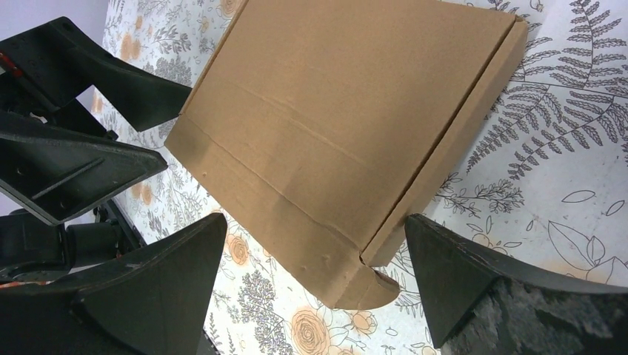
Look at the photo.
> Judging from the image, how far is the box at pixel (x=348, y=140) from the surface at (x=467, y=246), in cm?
8 centimetres
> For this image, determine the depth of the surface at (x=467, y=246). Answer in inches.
4 inches
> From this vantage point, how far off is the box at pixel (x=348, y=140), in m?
0.17 metres
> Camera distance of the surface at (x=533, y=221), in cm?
16 centimetres
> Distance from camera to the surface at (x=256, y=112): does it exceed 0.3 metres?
No
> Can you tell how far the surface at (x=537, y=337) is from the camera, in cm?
6 centimetres
